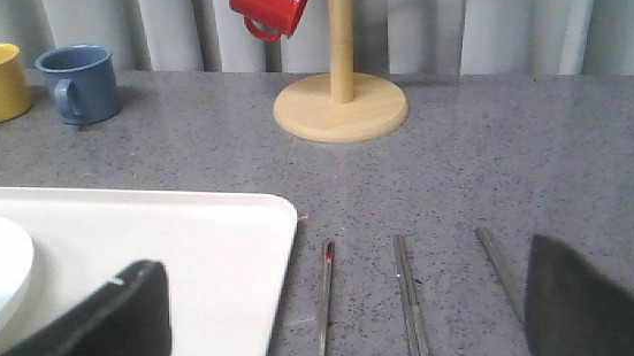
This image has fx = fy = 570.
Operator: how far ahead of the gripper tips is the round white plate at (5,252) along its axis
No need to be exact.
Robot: around 0.27 m
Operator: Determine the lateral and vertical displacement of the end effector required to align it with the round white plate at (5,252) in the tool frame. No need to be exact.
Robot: left: 0.25 m, down: 0.16 m
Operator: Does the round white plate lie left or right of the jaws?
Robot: left
